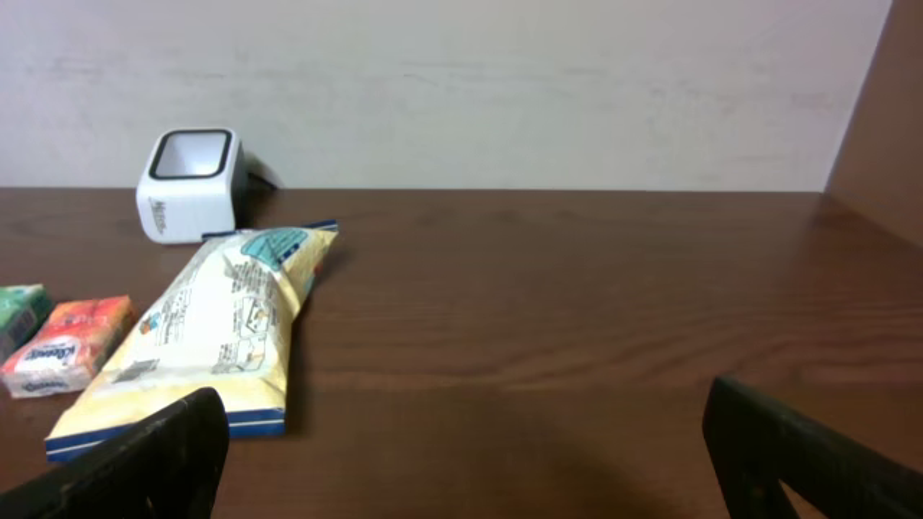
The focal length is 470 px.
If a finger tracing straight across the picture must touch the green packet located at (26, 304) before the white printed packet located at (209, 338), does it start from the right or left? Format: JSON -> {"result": "left"}
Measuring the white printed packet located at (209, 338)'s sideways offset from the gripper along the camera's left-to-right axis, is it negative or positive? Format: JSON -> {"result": "negative"}
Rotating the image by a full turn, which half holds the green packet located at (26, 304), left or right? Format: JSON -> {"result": "left"}
